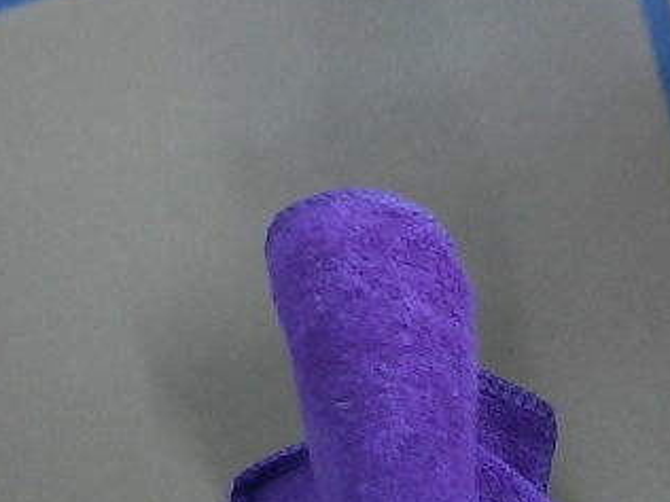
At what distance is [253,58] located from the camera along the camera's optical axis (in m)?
0.382

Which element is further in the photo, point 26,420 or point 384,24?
point 26,420

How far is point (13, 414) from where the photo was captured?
0.398 m

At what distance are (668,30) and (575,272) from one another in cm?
9.3

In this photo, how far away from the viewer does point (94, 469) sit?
39.1 centimetres

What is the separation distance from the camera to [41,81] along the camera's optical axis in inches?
15.74

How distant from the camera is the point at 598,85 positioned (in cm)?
35.6

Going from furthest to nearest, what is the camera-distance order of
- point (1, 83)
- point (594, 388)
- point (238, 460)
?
point (1, 83), point (238, 460), point (594, 388)

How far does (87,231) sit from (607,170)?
20.3 cm

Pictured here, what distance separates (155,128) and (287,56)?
0.060 meters

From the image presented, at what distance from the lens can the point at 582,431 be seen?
35.2cm

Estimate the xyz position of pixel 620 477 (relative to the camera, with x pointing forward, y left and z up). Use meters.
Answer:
(0.349, -0.100, -0.080)

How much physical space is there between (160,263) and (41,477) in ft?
0.326

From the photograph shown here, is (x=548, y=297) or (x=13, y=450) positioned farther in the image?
(x=13, y=450)

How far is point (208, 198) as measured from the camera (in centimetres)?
38.5

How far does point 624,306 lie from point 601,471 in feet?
0.193

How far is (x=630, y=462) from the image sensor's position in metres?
0.349

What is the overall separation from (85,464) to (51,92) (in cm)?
15.2

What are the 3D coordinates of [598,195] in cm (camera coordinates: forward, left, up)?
(35.5, -9.5, 2.0)

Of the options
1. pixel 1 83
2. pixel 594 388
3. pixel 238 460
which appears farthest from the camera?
pixel 1 83

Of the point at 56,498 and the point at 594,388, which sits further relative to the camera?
the point at 56,498

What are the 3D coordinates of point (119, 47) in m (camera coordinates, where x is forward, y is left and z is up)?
(0.393, 0.087, 0.083)

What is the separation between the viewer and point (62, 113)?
1.305ft
